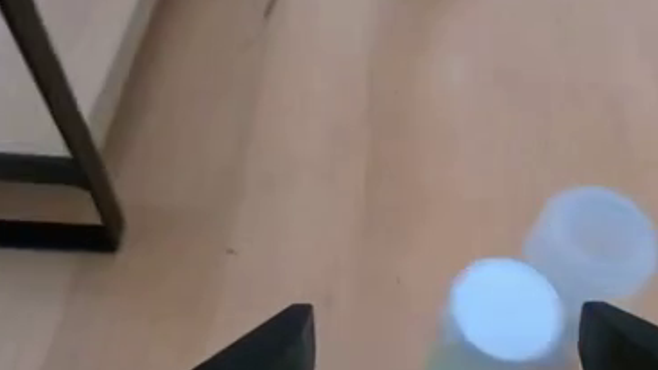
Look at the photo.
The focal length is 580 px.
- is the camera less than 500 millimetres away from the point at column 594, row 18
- Yes.
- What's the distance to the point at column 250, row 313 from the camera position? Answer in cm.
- 19.3 centimetres.
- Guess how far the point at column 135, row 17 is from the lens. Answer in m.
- 0.221 metres.
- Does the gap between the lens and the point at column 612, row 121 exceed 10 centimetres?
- Yes.
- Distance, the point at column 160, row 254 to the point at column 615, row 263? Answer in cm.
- 14.8 centimetres.
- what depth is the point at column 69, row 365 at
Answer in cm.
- 18.2 centimetres.
